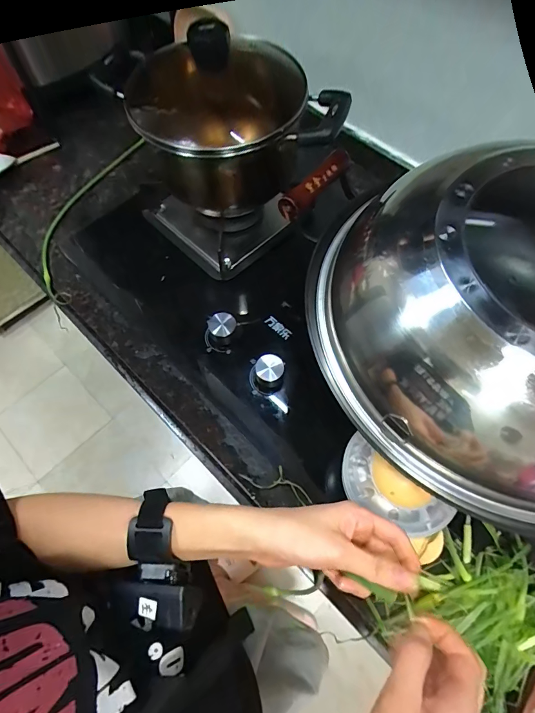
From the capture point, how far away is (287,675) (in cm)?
50.8

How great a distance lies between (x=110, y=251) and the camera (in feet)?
1.93

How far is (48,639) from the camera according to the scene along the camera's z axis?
20.4cm

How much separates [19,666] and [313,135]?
1.656 ft

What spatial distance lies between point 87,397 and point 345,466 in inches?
40.92

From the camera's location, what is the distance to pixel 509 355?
376 millimetres

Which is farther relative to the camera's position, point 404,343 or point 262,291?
point 262,291

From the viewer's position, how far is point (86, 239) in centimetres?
58.1

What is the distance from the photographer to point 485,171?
335 mm

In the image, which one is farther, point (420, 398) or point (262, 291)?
point (262, 291)

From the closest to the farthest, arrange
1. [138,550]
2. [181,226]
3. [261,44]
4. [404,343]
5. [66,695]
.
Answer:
[66,695] → [138,550] → [404,343] → [261,44] → [181,226]

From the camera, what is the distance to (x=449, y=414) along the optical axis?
1.174ft

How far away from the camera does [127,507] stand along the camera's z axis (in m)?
0.30

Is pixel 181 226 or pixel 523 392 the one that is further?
pixel 181 226

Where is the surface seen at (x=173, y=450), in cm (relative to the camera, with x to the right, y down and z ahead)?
(-29.0, 28.8, 114.9)

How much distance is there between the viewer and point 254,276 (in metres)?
0.67

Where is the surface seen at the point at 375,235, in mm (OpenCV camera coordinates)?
(106, -118, 366)

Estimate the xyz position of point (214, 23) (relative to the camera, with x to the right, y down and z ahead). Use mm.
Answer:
(-57, -363, 408)

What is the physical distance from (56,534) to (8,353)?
4.322 ft

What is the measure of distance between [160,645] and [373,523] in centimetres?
19.4

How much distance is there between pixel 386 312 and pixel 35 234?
580mm

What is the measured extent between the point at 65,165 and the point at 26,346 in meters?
0.93

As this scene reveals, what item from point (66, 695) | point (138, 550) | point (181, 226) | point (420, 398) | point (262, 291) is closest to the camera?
point (66, 695)
